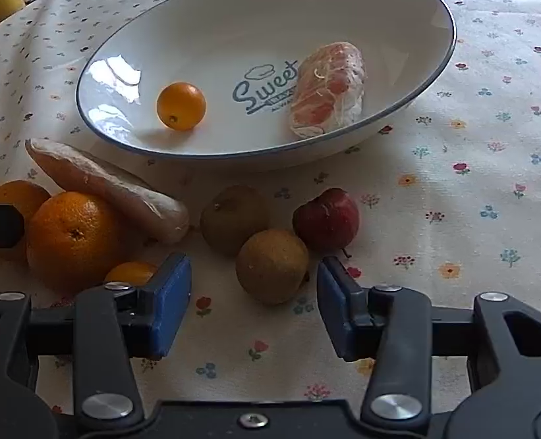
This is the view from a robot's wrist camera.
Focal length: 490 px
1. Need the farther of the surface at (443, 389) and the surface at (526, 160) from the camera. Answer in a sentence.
Seen from the camera, of the surface at (443, 389) and the surface at (526, 160) the further one is the surface at (526, 160).
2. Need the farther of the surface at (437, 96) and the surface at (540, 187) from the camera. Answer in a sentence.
Seen from the camera, of the surface at (437, 96) and the surface at (540, 187) the further one is the surface at (437, 96).
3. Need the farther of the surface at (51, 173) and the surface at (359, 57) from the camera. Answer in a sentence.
Seen from the camera, of the surface at (51, 173) and the surface at (359, 57) the further one is the surface at (359, 57).
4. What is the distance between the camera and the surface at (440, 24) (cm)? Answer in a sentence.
The distance between the lens and the surface at (440, 24) is 22.9cm.
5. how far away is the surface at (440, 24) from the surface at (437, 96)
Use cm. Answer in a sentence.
As the crow flies, the surface at (437, 96) to the surface at (440, 24) is 3.8cm.
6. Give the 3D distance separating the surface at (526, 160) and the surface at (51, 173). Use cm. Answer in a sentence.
The surface at (526, 160) and the surface at (51, 173) sit about 21.3cm from each other.
